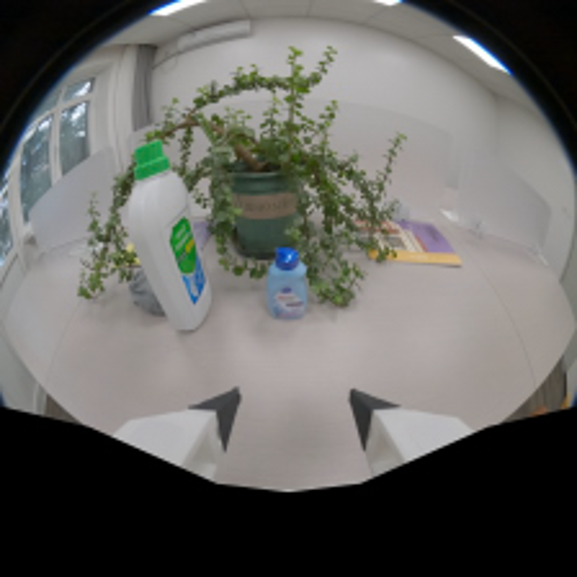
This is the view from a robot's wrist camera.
### Please tell me whether the spot at [426, 385] or the spot at [289, 189] is farther from the camera. Answer in a sentence.
In terms of distance to the camera, between the spot at [426, 385] and the spot at [289, 189] the larger belongs to the spot at [289, 189].

### Straight-line distance, the spot at [171, 336] to the spot at [253, 364]? Answer in centimetres. Answer in a sentence.
The spot at [171, 336] and the spot at [253, 364] sit about 13.7 cm from each other.

### Tell me the distance from the camera to the spot at [356, 305]. Answer in centimetres. Answer in a sentence.
The spot at [356, 305] lies at roughly 34.5 cm from the camera.

